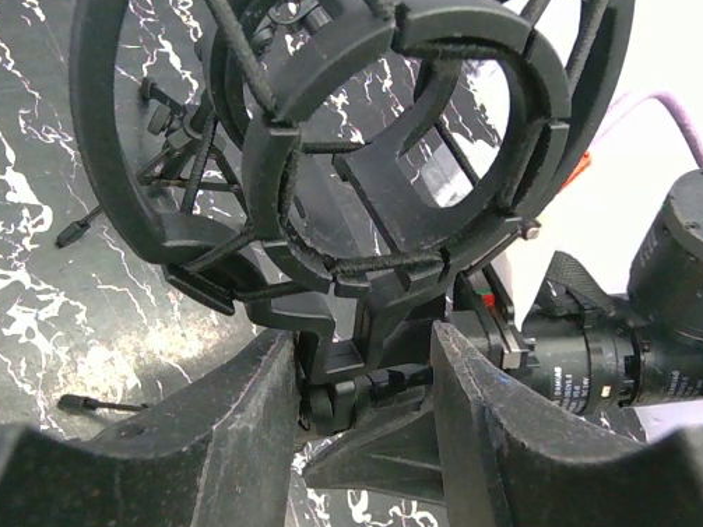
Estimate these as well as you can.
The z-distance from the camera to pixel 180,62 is 509 millimetres.
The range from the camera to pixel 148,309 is 425 millimetres.
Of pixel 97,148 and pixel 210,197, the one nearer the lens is pixel 97,148.
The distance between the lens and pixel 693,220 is 200 millimetres.
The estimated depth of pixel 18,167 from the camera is 406 millimetres.
